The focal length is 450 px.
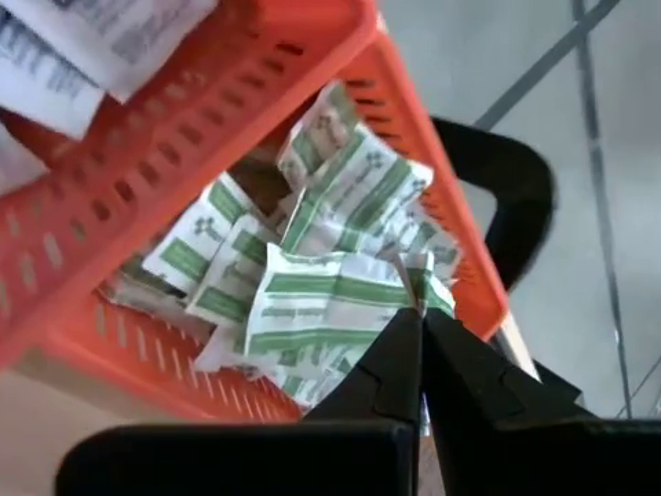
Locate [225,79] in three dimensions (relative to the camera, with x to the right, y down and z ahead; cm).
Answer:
(-2.6, -4.2, 11.4)

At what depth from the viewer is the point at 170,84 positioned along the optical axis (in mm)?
126

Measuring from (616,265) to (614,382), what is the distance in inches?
48.51

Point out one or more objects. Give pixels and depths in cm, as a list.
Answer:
- white-and-green packet (307, 306): 14.2 cm

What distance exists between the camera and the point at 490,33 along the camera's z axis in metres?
1.280

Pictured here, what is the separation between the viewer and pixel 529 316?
2032 millimetres

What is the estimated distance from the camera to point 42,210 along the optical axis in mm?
114

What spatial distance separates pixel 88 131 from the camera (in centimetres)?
12.9

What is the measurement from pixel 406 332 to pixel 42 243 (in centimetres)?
8.4

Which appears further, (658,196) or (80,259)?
(658,196)

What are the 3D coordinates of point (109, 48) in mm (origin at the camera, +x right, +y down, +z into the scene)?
(-59, -54, 127)

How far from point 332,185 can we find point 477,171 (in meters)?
0.130

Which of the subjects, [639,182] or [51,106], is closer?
[51,106]

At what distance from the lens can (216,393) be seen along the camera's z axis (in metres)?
0.144

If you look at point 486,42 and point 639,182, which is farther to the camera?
point 639,182

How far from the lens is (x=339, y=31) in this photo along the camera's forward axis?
0.347 ft

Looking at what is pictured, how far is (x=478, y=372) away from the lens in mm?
69

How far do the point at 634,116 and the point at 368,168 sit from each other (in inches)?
90.25
